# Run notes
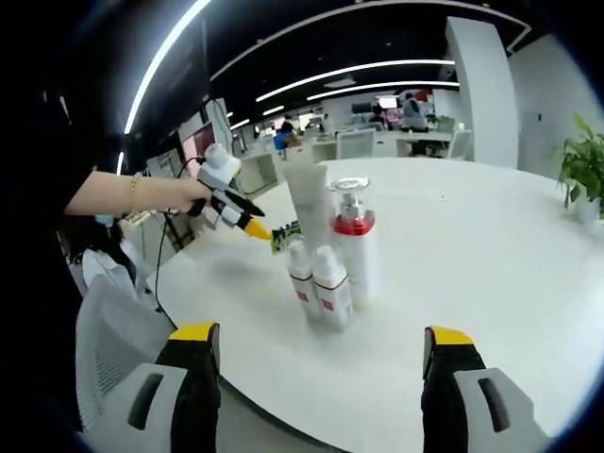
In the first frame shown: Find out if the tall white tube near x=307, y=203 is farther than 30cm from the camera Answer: no
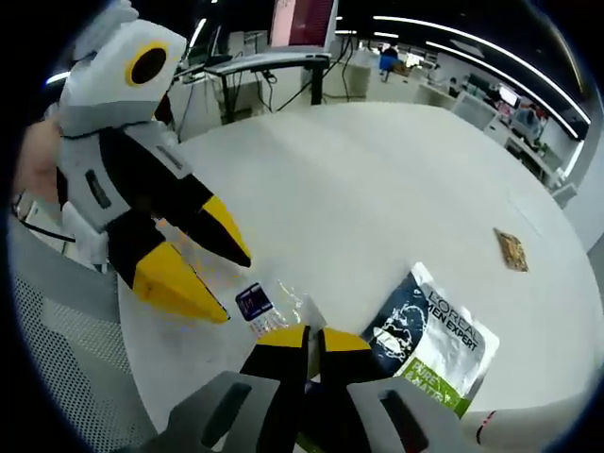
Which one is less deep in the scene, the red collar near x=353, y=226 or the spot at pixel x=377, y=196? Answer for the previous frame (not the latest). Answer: That would be the red collar near x=353, y=226.
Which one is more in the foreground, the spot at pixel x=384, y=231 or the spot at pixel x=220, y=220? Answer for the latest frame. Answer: Pretty sure it's the spot at pixel x=220, y=220.
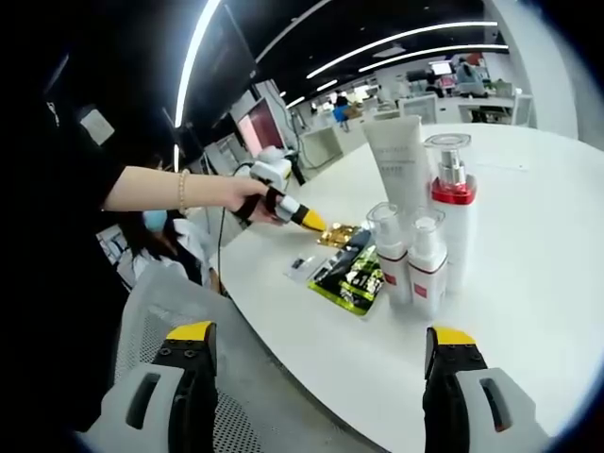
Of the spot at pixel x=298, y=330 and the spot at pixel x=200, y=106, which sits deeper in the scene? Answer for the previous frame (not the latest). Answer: The spot at pixel x=200, y=106 is further.
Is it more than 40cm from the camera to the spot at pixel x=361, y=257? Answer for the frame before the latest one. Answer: no
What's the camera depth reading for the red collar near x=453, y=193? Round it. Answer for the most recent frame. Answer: 12cm.
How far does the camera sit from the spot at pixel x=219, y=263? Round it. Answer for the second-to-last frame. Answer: It's about 15cm away.
